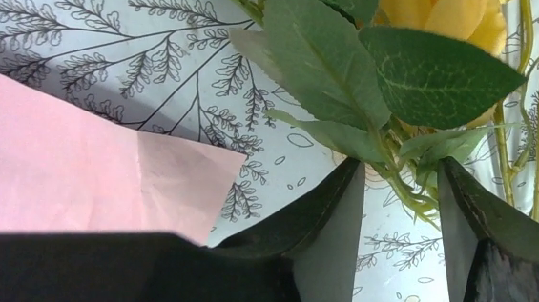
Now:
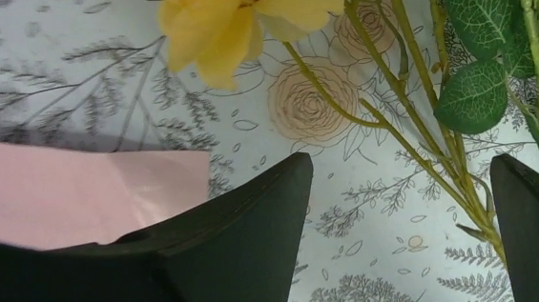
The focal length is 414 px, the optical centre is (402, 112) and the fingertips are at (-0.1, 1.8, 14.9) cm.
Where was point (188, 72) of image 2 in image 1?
[261, 68]
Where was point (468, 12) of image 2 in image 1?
out of view
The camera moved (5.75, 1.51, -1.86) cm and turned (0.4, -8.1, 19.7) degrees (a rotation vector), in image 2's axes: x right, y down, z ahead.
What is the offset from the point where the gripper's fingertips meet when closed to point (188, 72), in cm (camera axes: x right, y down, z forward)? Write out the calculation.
Match in image 1: (261, 68)
Lens distortion: small
With the camera's turn undone = (261, 68) rotated by (-0.4, 8.1, -19.7) degrees = (317, 111)
Disparity in x = 317 - 188 = 129 px
Pixels from centre = 317 - 402 = -85 px
Depth = (focal length * move right - pixels from centre * move ahead) / disparity = (414 * 5.75 - (-85) * (-1.86)) / 129 = (2380.5 - 158.1) / 129 = 2222.4 / 129 = 17.2 cm
Right of the camera = (x - centre x) * depth / focal length = (188 - 402) * 17.2 / 414 = -8.9 cm
Down from the camera = (y - centre y) * depth / focal length = (72 - 112) * 17.2 / 414 = -1.7 cm
From the fingertips = (right, down, depth) - fingertips = (-8.9, -1.7, 17.2) - (-0.1, 1.8, 14.9) = (-8.8, -3.5, 2.3) cm
Between the fingers? no
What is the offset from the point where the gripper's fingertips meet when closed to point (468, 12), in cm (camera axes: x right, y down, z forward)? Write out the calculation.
Match in image 1: out of view, so can't triangulate
Depth: about 15.9 cm
Right of the camera = (x - centre x) * depth / focal length = (468 - 402) * 15.9 / 414 = 2.5 cm
Down from the camera = (y - centre y) * depth / focal length = (12 - 112) * 15.9 / 414 = -3.8 cm
From the fingertips = (right, down, depth) - fingertips = (2.5, -3.8, 15.9) - (-0.1, 1.8, 14.9) = (2.6, -5.6, 1.0) cm
Between the fingers? no
